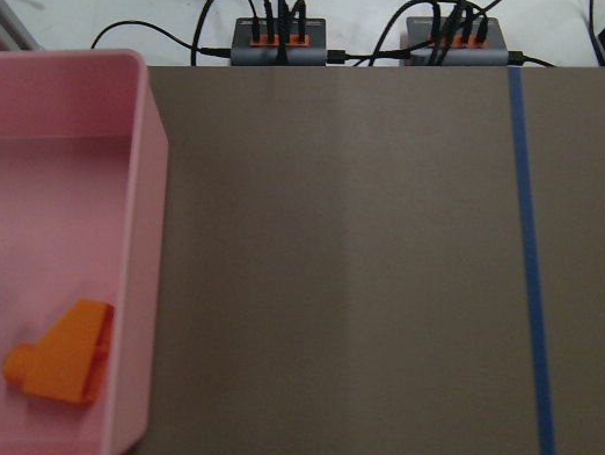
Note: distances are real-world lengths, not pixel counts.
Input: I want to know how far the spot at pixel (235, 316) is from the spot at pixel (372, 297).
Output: around 97 mm
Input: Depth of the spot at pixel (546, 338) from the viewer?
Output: around 376 mm
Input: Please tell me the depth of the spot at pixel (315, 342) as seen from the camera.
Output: around 373 mm
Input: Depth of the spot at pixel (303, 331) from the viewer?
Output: around 374 mm
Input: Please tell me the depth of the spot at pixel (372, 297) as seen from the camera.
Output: around 382 mm
